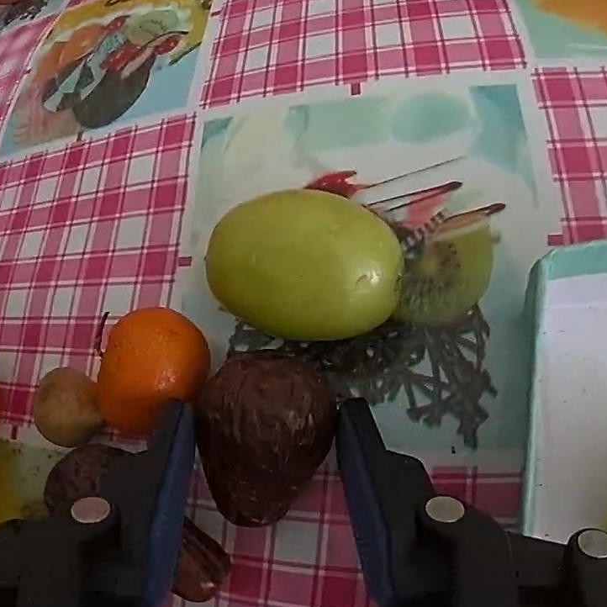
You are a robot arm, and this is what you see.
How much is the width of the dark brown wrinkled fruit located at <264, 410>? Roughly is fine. about 33mm
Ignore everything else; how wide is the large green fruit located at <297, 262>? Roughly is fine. about 49mm
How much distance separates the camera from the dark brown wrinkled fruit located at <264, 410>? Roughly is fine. about 112mm
